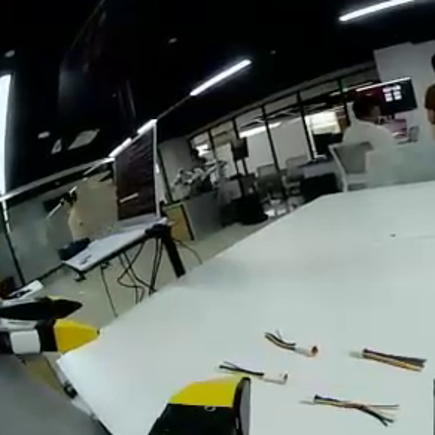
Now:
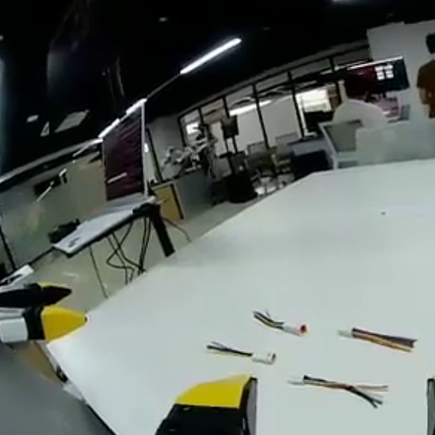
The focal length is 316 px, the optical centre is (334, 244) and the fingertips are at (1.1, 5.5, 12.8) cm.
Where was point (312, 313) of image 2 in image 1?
[323, 335]
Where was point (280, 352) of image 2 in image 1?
[292, 372]
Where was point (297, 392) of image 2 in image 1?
[308, 411]
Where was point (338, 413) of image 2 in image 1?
[348, 432]
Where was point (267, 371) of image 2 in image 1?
[278, 390]
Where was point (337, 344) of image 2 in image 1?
[348, 365]
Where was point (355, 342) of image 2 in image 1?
[366, 363]
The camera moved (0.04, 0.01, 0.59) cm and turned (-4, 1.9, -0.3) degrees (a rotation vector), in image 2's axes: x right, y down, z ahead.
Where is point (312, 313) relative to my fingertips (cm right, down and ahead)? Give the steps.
Match in image 1: (323, 335)
Lens distortion: small
Without the rotation = (323, 335) rotated by (4, -1.9, 0.3) degrees = (312, 312)
Disparity in y = 312 - 313 = -1 px, too small to triangulate
Depth ~ 37.3 cm
Right of the camera ~ -2.7 cm
Down from the camera ~ 8.4 cm
From the fingertips = (right, down, depth) - fingertips = (-2.7, 8.4, 37.3) - (1.1, 5.5, 12.8) = (-3.8, 2.9, 24.5) cm
Between the fingers? no
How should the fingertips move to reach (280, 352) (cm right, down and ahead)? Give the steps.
Match in image 1: (292, 372)
Lens distortion: too large to triangulate
Depth ~ 31.7 cm
Right of the camera ~ -5.7 cm
Down from the camera ~ 11.5 cm
From the fingertips = (right, down, depth) - fingertips = (-5.7, 11.5, 31.7) - (1.1, 5.5, 12.8) = (-6.8, 6.0, 18.9) cm
Between the fingers? no
